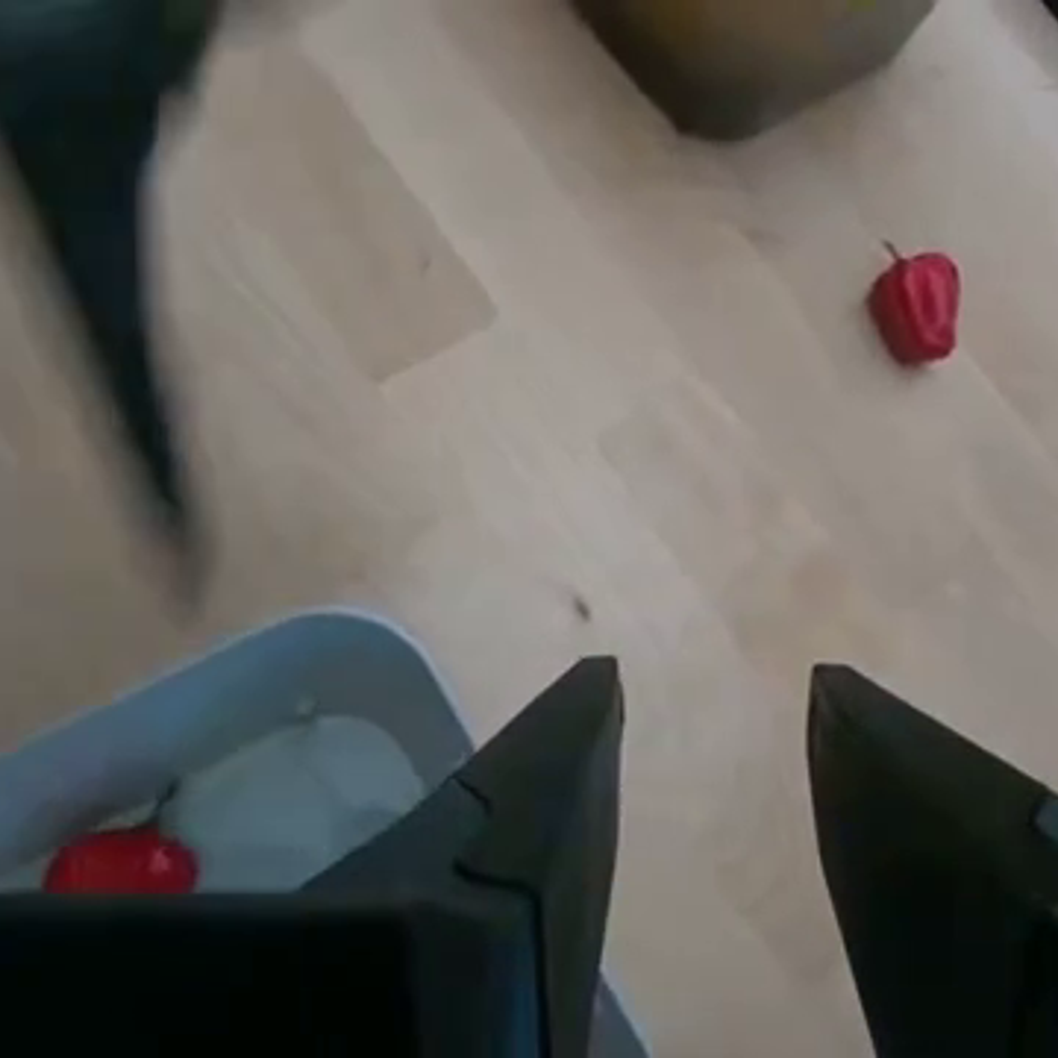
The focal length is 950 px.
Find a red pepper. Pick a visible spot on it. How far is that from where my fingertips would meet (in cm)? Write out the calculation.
Where the fingertips would meet: at (725, 698), depth ≈ 10.9 cm
Red pepper: at (918, 283), depth ≈ 33.0 cm
Forward = object depth - fingertip depth = 33.0 - 10.9 = 22.1 cm
Right of the fingertips ≈ 8.9 cm
Down from the fingertips ≈ -10.6 cm
Distance = √(forward² + right² + down²) = √(22.1² + 8.9² + (-10.6)²) = 26.1 cm
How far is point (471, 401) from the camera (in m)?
0.298
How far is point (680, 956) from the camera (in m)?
0.264
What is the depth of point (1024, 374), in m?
0.355
